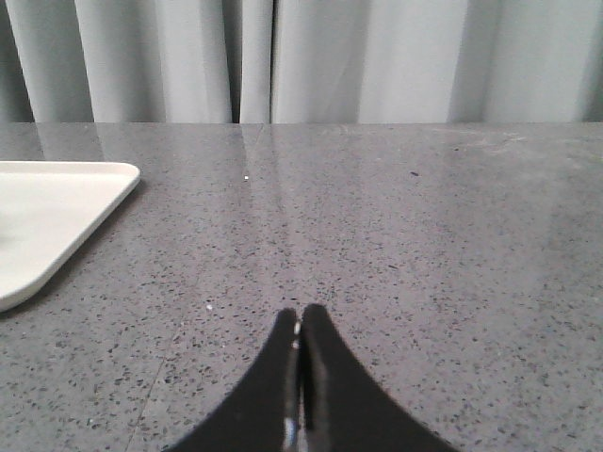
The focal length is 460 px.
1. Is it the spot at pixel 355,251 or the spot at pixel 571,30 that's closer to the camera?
The spot at pixel 355,251.
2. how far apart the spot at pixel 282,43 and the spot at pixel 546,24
0.332 m.
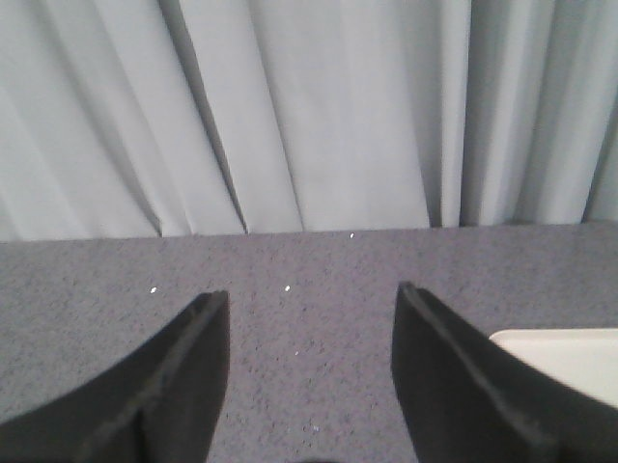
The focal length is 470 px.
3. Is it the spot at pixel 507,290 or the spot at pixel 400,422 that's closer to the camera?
The spot at pixel 400,422.
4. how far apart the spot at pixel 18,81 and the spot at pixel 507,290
0.671 m.
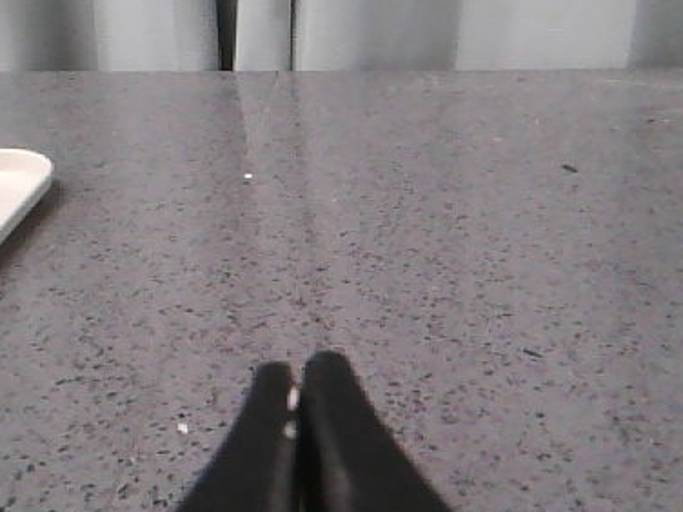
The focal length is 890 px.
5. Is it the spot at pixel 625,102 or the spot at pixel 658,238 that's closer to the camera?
The spot at pixel 658,238.
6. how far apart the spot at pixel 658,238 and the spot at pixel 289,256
0.155 m.
